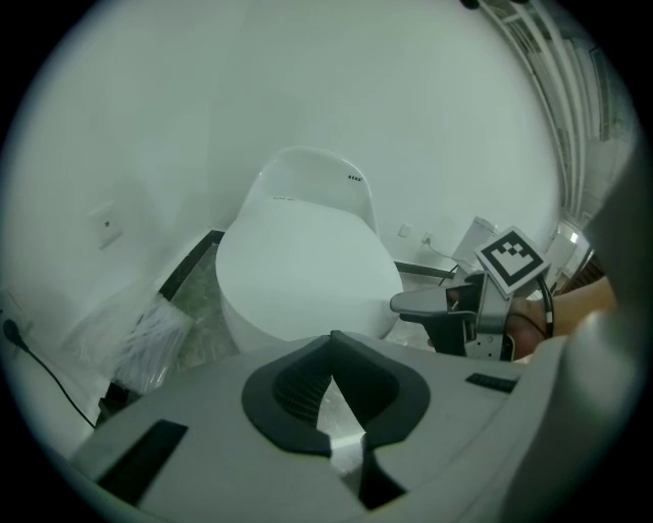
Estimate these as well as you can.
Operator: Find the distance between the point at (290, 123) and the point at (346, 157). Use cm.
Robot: 30.7
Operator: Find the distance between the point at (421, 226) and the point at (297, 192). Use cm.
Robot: 88.3
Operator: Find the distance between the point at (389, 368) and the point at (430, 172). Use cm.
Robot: 103.5
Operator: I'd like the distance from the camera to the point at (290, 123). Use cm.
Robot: 54.1
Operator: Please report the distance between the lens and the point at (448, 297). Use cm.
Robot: 13.5
